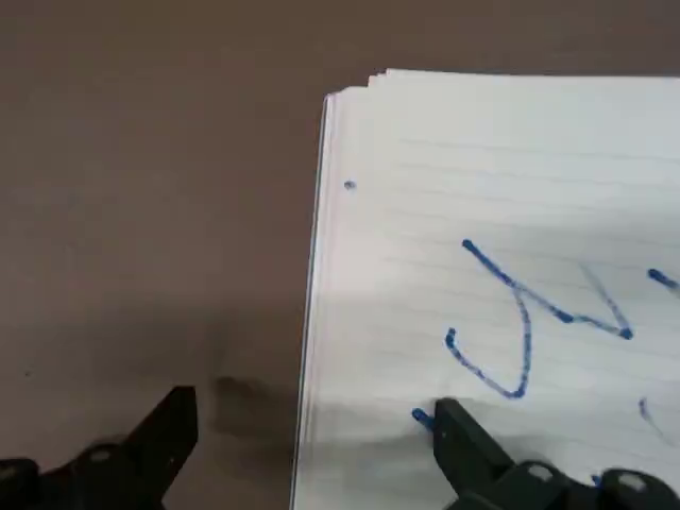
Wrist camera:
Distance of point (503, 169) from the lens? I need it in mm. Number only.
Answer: 134
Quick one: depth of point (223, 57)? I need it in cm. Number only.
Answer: 15.6
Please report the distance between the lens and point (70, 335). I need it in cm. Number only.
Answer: 17.0
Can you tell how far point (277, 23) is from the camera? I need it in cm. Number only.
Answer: 15.2
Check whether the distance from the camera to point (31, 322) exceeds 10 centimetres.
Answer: yes
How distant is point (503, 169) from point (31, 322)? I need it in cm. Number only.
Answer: 19.6
